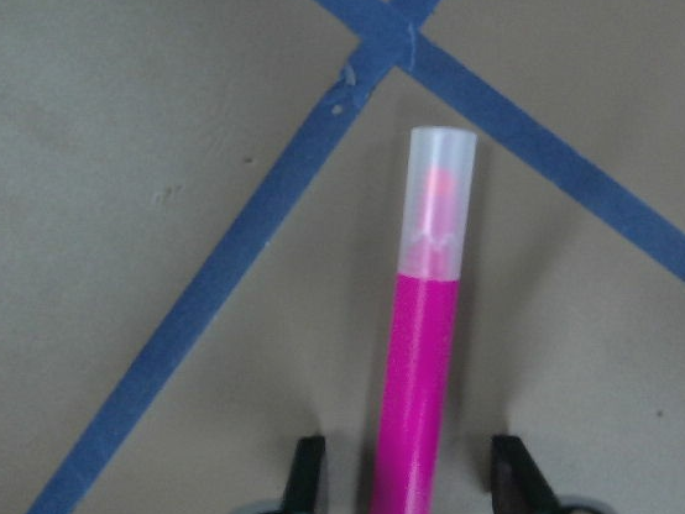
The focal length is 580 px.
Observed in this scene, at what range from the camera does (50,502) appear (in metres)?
0.16

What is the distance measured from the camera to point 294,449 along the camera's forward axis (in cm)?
15.3

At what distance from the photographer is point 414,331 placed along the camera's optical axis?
5.48 inches

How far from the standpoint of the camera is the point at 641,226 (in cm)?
14.4

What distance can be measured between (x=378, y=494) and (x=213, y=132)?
10.0 cm

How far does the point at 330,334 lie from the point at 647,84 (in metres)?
0.10

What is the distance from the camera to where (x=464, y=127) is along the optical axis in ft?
0.47

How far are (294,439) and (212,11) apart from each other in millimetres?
111

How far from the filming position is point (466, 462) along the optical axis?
0.15m

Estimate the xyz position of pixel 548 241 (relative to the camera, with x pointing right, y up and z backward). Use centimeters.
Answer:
(5.3, 0.4, -14.5)

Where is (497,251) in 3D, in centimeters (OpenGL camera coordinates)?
(4.0, 0.1, -14.6)

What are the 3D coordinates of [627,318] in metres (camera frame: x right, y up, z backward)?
(0.074, -0.016, -0.146)

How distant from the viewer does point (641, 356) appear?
14.7cm

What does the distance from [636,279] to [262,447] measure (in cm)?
10.7

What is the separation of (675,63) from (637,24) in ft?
0.04

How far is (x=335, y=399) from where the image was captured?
0.497 ft

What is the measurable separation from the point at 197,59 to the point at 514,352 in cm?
11.0

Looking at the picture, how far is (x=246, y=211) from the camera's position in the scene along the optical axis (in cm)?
14.8
